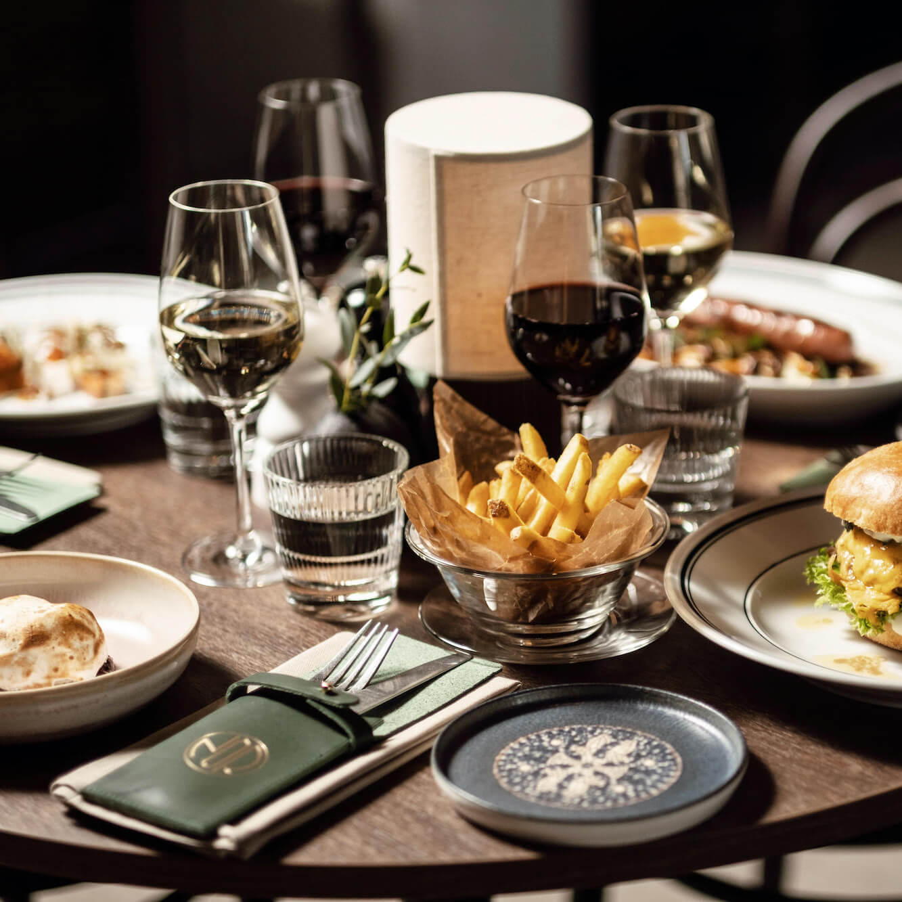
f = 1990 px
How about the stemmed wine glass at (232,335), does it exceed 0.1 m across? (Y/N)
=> N
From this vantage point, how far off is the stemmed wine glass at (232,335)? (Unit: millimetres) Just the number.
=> 1058
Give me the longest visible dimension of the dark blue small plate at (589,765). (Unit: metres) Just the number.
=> 0.139
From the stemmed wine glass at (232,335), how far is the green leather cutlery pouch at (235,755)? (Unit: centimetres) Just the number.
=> 26.5
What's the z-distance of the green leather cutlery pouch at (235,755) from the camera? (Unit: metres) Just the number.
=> 0.881
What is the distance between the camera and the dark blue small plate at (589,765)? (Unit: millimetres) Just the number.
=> 878
